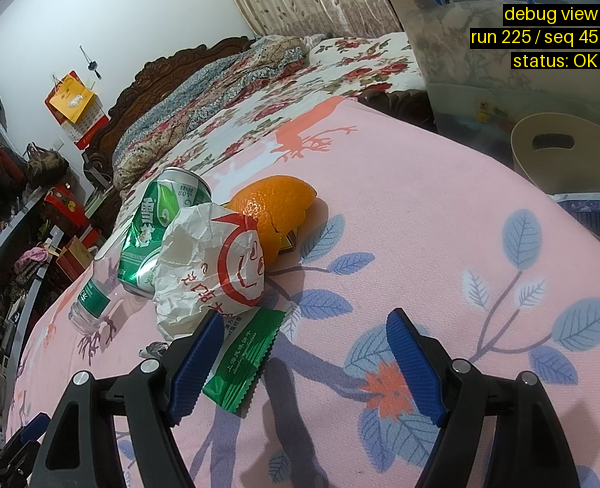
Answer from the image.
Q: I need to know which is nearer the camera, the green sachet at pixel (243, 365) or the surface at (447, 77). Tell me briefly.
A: The green sachet at pixel (243, 365), I think.
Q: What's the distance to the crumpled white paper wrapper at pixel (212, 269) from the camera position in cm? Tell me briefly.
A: Estimated at 12.5 cm.
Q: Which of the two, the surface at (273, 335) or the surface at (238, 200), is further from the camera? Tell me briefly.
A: That's the surface at (238, 200).
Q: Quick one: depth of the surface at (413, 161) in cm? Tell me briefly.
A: Its depth is about 19.3 cm.
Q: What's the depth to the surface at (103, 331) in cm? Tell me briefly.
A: 22.5 cm, roughly.
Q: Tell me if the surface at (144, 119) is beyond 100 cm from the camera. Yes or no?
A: yes
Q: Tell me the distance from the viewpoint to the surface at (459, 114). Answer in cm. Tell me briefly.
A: 39.1 cm.
